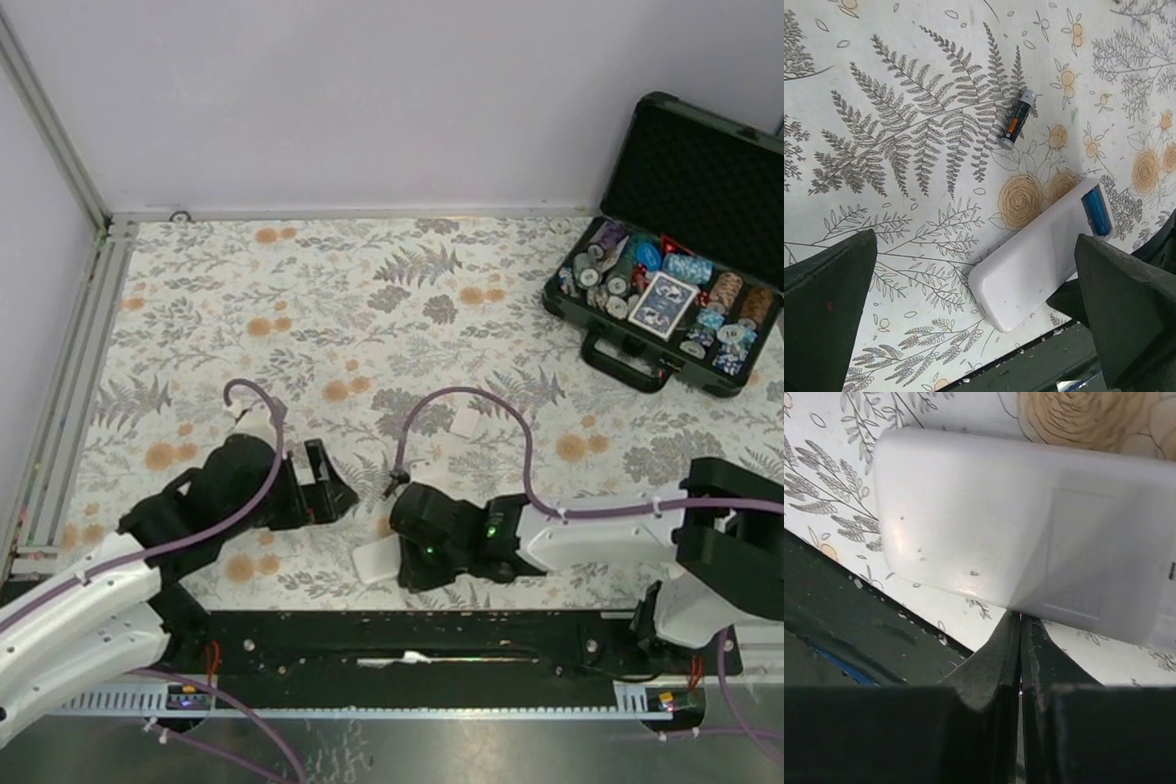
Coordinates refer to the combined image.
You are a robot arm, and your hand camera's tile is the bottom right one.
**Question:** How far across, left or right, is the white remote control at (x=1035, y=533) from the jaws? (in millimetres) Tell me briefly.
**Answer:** 4 millimetres to the right.

